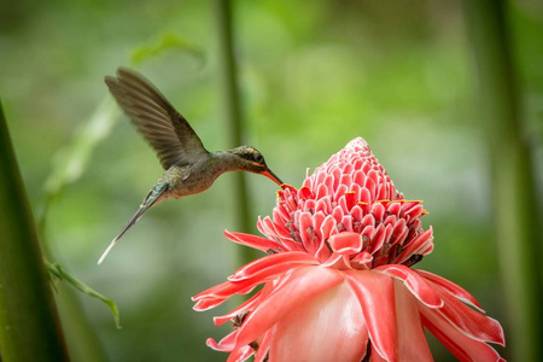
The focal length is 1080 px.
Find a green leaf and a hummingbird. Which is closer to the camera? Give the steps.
Green leaf: pixel (83, 288), depth ~ 62.8 cm
Hummingbird: pixel (175, 145), depth ~ 75.6 cm
Comparison: 62.8 < 75.6
Closer to the camera: green leaf
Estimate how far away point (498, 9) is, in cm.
77.6
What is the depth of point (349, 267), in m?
0.617
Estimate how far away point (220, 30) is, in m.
0.814
